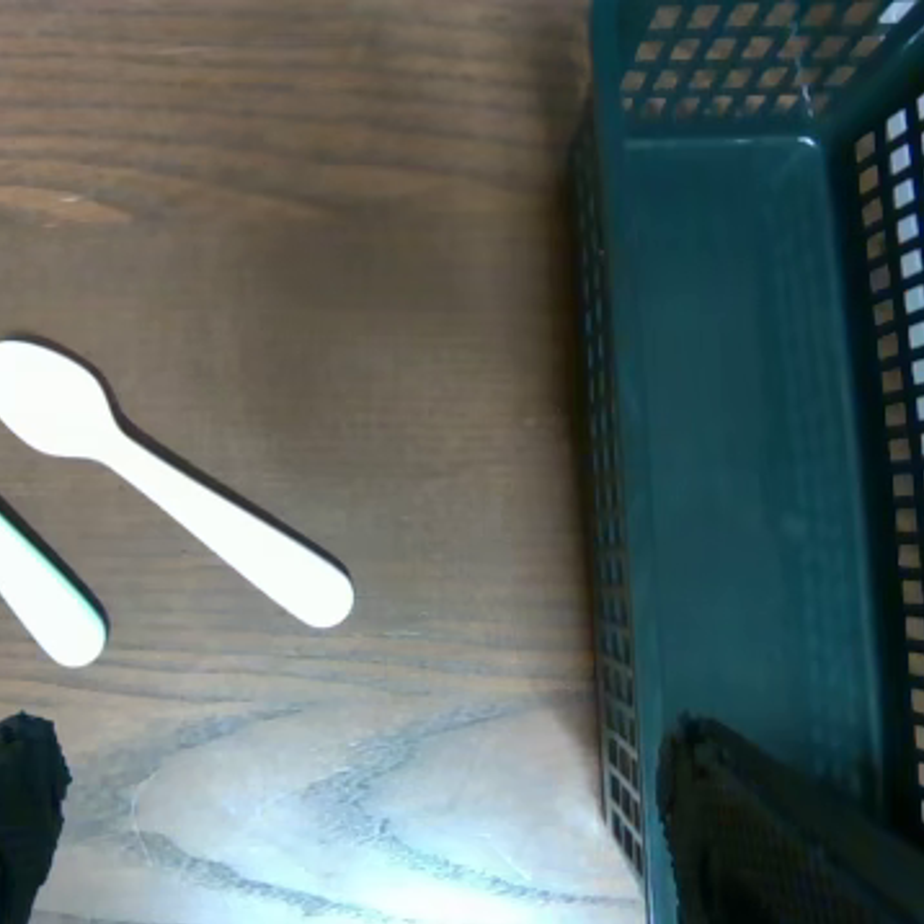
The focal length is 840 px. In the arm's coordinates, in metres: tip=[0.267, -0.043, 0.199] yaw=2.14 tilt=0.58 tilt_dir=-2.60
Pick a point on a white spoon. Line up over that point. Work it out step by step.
White spoon: pixel (45, 391)
Where the gripper would land: (336, 632)
Gap right in the image ≈ -0.108 m
Gap up in the image ≈ 0.087 m
Image right, in the arm's axes = (cos(yaw), sin(yaw)) = (cos(2.14), sin(2.14)) = (-0.539, 0.842)
Image up, in the arm's axes = (-sin(yaw), cos(yaw)) = (-0.842, -0.539)
Move = gap right × image right + gap up × image up = -0.108 × (-0.539, 0.842) + 0.087 × (-0.842, -0.539) = (-0.015, -0.138) m
New position = tip + move = (0.267, -0.043) + (-0.015, -0.138) = (0.252, -0.181) m
Distance to move = √((-0.015)² + (-0.138)²) = 0.139 m
Lined up already (within 0.02 m)? 0.139 ≥ 0.02, so no
